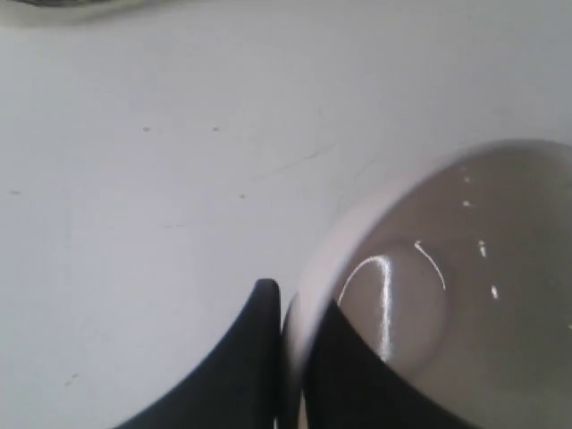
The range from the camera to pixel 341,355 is 8.0 cm.
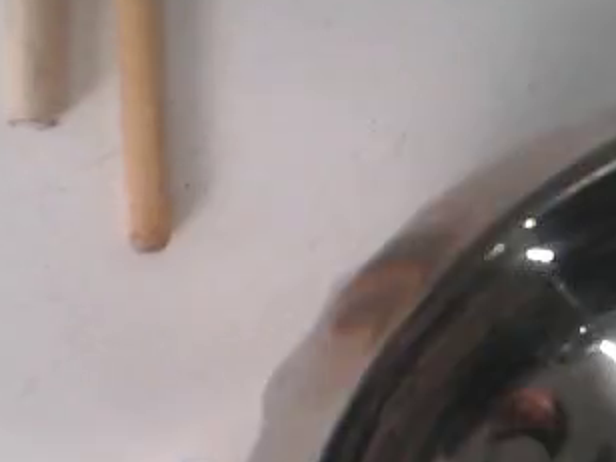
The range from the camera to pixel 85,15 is 15.8 cm.
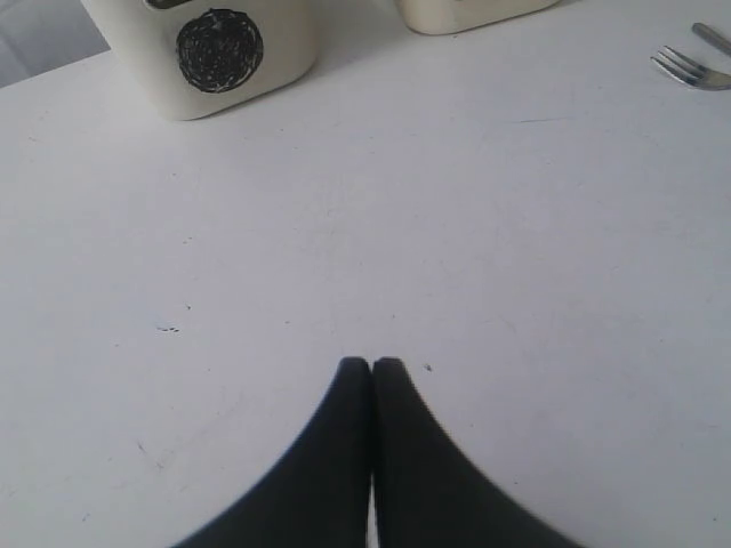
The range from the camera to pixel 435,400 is 25.3 cm.
